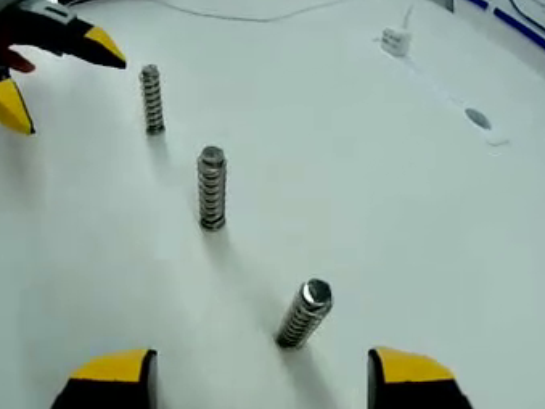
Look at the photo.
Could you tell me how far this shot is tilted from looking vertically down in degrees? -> 41
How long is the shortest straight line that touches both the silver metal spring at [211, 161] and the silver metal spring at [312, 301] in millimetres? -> 74
